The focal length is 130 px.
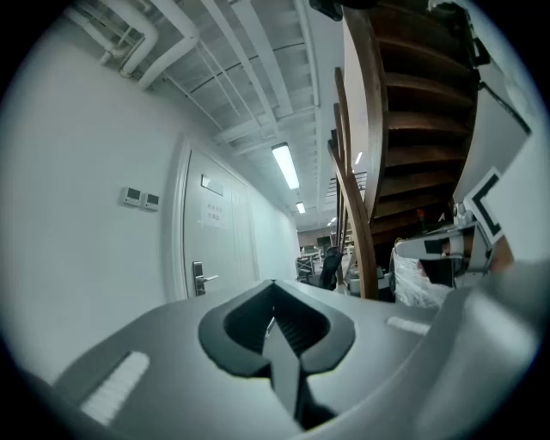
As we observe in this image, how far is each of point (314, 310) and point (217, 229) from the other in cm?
106.1

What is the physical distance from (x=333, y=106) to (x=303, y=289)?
147.7 cm

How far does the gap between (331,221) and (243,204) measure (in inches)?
143.13

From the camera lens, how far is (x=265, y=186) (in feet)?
8.039

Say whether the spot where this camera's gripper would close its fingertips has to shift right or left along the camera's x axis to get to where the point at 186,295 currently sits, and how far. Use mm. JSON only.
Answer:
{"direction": "left", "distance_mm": 512}

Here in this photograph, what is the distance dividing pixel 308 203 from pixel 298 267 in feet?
6.620

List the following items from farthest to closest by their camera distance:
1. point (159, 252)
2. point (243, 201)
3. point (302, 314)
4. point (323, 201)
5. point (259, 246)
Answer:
point (323, 201) > point (259, 246) > point (243, 201) > point (159, 252) > point (302, 314)

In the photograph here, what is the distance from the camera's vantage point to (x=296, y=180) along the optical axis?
200.0 cm

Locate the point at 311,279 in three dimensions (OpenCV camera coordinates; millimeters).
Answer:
(643, 1023, 2067)

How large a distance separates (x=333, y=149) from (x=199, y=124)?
1.397 metres

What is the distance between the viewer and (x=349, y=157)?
1.069 meters

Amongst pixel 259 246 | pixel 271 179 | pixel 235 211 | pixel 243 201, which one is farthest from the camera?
pixel 271 179

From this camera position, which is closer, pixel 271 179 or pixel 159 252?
pixel 159 252

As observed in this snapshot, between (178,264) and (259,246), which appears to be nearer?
(178,264)

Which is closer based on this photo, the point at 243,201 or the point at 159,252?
the point at 159,252

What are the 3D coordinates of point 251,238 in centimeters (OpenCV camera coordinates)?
(-26.8, 21.7, 151.3)

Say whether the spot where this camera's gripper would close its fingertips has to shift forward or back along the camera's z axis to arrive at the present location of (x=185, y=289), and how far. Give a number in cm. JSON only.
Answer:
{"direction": "forward", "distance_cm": 49.9}

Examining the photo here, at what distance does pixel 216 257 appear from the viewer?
928 millimetres

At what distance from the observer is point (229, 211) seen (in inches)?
47.72

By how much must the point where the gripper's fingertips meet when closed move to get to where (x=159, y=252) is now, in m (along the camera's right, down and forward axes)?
(-0.593, 0.111, 0.417)

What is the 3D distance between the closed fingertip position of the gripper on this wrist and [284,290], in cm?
2.4

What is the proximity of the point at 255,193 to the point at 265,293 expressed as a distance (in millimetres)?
1922

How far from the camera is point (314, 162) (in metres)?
2.111

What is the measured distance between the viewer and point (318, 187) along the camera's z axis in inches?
108.63

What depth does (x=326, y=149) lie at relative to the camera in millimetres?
1532

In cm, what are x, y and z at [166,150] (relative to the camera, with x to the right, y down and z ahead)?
(-68.0, -44.0, 62.2)

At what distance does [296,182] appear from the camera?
208.2cm
